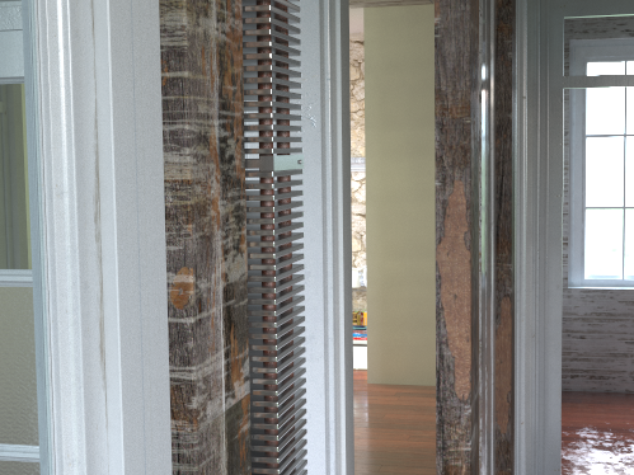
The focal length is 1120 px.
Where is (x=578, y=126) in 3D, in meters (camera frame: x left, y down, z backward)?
(-1.99, -0.85, -8.66)

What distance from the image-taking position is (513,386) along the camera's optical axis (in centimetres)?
357

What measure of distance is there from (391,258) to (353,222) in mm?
2159

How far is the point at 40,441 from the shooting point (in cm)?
71

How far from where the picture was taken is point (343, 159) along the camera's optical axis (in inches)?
98.6

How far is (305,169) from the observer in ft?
8.12

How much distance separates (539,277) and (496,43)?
182 cm

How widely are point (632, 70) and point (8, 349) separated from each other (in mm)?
4531

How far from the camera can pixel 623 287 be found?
8.64 metres

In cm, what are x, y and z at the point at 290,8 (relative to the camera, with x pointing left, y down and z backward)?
(3, -22, -108)

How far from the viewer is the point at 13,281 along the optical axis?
0.67 m

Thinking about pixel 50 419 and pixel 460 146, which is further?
pixel 460 146

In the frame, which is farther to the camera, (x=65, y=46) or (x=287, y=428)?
(x=287, y=428)

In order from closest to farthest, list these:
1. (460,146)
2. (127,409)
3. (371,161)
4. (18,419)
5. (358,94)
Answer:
(18,419) < (127,409) < (460,146) < (371,161) < (358,94)

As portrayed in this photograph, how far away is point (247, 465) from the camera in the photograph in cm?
102

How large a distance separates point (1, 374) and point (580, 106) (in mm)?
8349

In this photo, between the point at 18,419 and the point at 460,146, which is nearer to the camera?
the point at 18,419

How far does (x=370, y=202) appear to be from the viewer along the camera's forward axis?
8.95 meters

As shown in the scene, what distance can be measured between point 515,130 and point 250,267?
103 inches

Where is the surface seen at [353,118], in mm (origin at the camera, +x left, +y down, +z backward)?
(-357, -1155, -10989)

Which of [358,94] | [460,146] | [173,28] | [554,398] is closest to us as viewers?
[173,28]

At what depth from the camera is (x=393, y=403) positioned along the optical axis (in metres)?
8.35

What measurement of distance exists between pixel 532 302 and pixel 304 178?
8.50 ft
